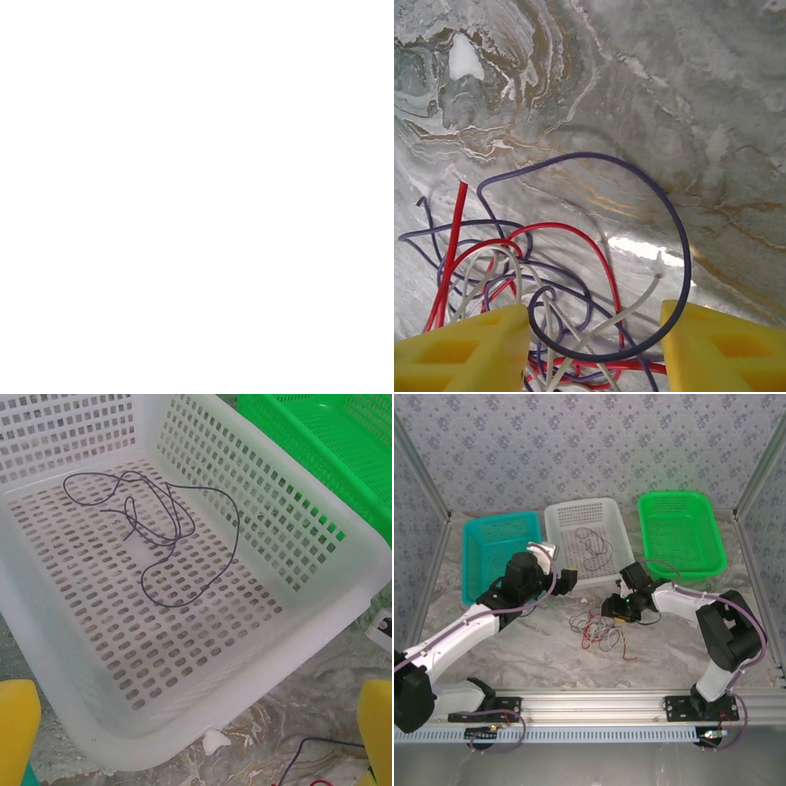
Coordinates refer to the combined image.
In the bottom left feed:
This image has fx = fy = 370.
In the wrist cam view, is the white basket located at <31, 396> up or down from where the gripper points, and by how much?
Up 6.7 centimetres
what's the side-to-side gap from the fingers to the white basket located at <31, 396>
Left 16.3 centimetres
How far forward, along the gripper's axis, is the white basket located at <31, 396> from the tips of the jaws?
Around 31.9 centimetres
